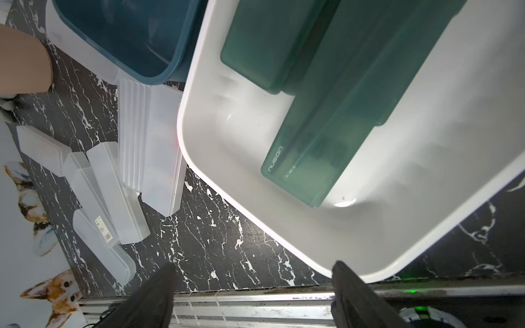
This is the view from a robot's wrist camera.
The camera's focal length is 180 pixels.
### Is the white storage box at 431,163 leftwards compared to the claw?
No

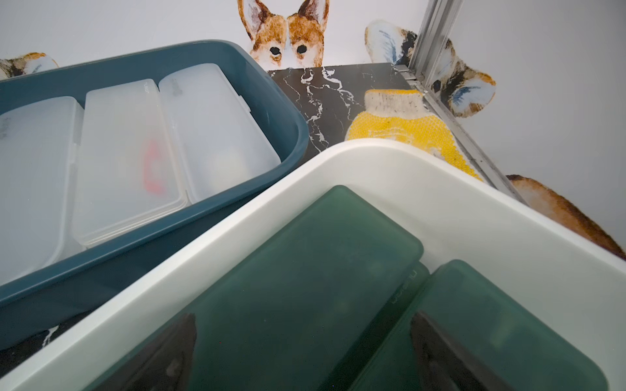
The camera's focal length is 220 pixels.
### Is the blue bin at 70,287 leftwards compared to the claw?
Yes

